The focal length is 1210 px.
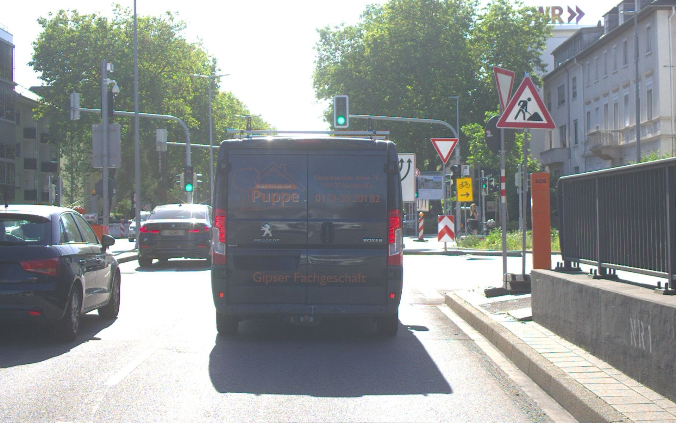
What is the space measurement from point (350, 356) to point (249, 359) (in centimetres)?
104

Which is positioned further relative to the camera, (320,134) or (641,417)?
(320,134)

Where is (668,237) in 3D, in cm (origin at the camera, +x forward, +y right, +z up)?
(941, 260, -23)

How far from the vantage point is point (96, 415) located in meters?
8.56

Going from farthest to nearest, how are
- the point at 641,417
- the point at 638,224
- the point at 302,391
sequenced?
the point at 638,224 > the point at 302,391 > the point at 641,417

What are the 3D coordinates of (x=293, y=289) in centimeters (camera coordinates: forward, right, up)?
(1229, -43, -83)

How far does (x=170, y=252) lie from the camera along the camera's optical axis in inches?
1055

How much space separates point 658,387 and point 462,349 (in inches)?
153

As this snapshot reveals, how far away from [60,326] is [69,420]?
12.3ft

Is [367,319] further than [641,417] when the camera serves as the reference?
Yes

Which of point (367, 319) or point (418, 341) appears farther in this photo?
point (418, 341)

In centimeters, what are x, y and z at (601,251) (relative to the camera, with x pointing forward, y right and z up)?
(1186, 262, -44)

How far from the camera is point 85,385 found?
9877 mm

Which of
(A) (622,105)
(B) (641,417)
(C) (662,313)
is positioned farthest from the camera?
(A) (622,105)

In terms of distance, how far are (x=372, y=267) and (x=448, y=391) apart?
284cm

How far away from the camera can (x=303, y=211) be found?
12284 millimetres

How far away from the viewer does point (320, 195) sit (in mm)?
12323

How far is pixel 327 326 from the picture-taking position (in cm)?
1223

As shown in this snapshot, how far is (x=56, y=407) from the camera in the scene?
28.8 ft

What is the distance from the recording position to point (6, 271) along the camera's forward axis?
1168 centimetres

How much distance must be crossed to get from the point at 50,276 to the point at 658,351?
607 centimetres

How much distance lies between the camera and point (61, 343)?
12088 millimetres

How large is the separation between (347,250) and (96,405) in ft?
13.4
